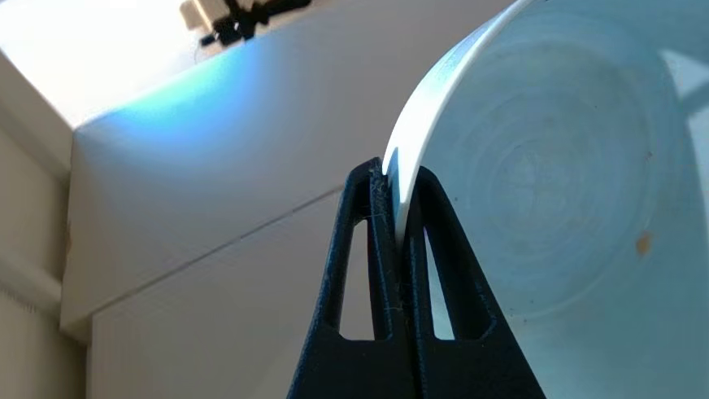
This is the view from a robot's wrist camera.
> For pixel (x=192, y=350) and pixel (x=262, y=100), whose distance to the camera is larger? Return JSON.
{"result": "pixel (x=262, y=100)"}
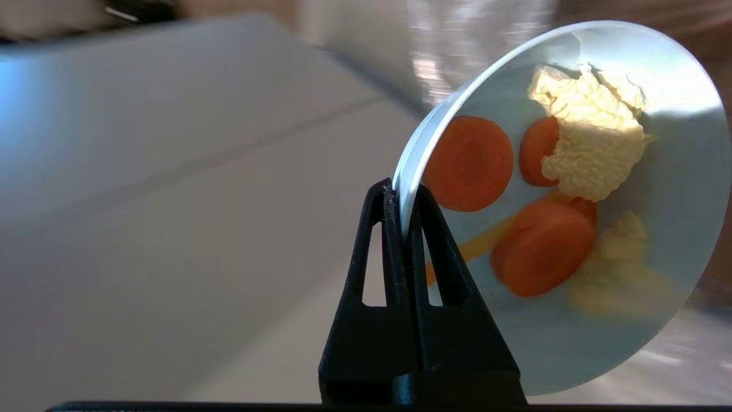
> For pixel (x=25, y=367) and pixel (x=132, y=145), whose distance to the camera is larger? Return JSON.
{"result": "pixel (x=132, y=145)"}
